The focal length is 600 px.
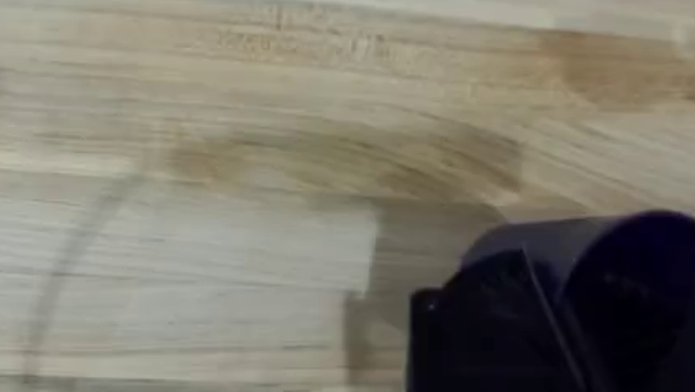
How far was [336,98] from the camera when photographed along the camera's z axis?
0.294 meters

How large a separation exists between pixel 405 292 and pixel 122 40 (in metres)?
0.177

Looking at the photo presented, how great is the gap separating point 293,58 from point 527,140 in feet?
0.398

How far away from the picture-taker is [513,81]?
0.977 feet

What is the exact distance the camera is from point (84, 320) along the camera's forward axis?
0.280 metres

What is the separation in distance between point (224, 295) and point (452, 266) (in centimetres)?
10.9

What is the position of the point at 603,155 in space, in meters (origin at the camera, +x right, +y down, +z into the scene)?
(0.130, -0.021, 0.296)

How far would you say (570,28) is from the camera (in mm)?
301

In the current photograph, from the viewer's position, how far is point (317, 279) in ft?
0.936

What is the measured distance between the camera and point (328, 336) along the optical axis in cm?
28.3

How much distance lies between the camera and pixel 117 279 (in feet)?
0.926

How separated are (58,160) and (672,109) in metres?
0.300

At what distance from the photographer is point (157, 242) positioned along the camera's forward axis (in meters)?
0.284

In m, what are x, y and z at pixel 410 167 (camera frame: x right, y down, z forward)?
(0.031, -0.014, 0.292)

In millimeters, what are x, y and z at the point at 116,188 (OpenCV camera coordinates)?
(-106, -3, 286)

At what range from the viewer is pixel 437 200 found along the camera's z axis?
0.954 feet

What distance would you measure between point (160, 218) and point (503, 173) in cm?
16.5
